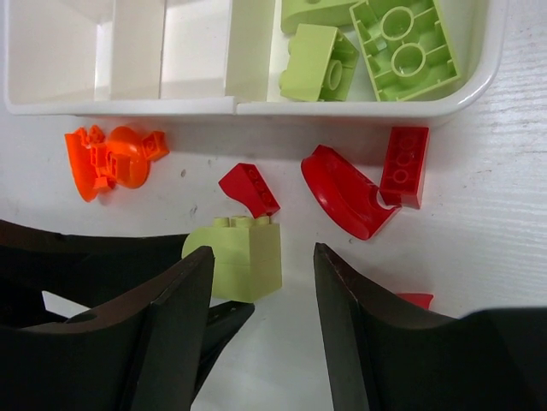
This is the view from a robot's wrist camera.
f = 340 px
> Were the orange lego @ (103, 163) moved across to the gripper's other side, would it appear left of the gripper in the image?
No.
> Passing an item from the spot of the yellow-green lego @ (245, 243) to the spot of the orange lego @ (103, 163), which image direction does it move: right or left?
Left.
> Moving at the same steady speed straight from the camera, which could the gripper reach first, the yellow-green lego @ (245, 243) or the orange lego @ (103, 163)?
The yellow-green lego.
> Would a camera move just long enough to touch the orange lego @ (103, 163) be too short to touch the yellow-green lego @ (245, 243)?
No.
